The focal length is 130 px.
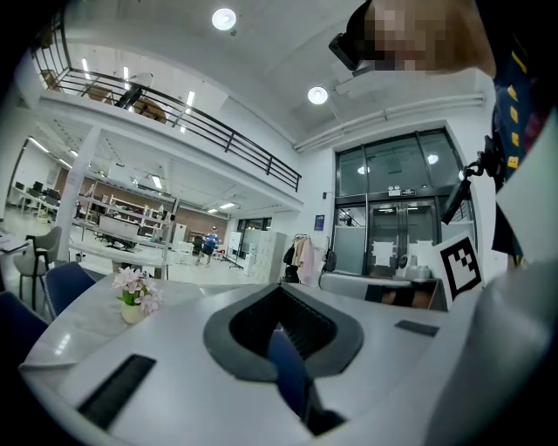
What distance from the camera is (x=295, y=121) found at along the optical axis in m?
4.08

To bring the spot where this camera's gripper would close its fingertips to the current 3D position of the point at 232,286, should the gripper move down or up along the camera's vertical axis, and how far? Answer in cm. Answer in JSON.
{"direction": "down", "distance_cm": 178.8}

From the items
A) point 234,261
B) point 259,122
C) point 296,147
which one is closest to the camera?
point 259,122

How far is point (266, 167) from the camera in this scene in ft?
11.95

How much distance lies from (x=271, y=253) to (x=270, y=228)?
1253 mm

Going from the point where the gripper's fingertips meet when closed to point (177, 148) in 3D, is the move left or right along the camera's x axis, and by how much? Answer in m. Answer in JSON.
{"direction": "left", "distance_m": 1.862}

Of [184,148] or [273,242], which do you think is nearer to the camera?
[184,148]

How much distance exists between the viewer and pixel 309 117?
382.4 cm

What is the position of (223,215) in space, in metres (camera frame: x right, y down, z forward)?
(-2.522, -0.260, 5.713)

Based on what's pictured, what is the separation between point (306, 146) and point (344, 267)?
13.979 feet

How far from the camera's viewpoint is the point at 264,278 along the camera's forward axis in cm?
406.0

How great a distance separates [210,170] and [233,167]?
0.50 metres

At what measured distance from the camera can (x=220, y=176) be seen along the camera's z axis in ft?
8.87

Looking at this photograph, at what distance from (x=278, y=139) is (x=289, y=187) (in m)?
1.71

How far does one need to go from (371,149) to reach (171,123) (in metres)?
5.36

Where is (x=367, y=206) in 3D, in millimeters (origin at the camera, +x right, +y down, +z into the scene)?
(2399, -394, 3193)

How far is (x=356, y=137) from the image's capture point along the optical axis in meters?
3.36

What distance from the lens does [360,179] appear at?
349.5cm

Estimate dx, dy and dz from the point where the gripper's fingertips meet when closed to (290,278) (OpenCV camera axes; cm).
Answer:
(28.9, 142.7, 313.6)

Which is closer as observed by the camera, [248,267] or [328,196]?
[328,196]

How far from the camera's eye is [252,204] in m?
4.83

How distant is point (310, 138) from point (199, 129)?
139.34 inches

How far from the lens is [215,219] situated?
5695mm

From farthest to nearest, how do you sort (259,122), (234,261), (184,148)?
(234,261) → (259,122) → (184,148)

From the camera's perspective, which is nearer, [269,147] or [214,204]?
[269,147]

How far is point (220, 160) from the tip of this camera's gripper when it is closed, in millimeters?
2983

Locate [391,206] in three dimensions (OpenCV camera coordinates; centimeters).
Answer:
(287.1, -36.9, 275.8)
